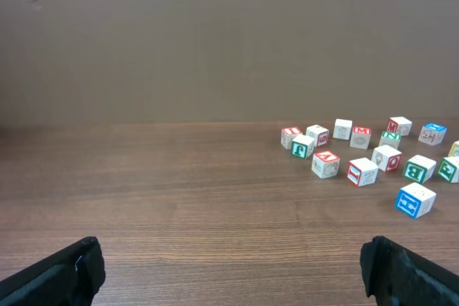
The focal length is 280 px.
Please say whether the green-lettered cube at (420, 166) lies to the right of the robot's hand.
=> Yes.
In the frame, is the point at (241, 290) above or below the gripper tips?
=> Below.
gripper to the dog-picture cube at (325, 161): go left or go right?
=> Right.
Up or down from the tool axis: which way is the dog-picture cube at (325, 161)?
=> Down.
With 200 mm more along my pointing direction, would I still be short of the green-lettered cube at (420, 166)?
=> Yes.
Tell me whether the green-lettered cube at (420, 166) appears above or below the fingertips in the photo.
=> Above.
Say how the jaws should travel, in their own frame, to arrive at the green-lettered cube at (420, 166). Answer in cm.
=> Right: 27.0 cm, down: 12.0 cm, forward: 28.3 cm.
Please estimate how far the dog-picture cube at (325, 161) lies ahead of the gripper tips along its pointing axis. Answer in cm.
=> 30.1 cm.
